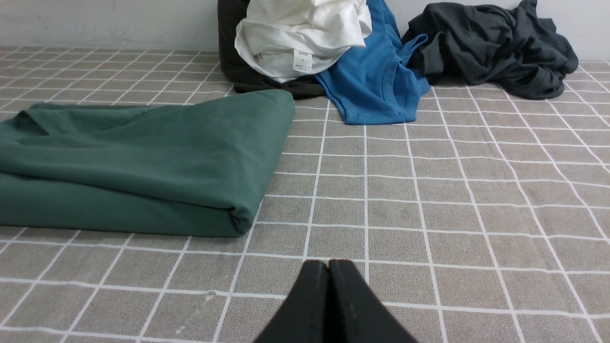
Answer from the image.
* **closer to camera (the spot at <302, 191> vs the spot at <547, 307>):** spot at <547, 307>
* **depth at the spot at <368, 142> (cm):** 49
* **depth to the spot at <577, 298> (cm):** 30
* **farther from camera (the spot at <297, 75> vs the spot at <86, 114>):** spot at <297, 75>
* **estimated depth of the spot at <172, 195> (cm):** 34
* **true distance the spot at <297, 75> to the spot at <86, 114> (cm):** 25
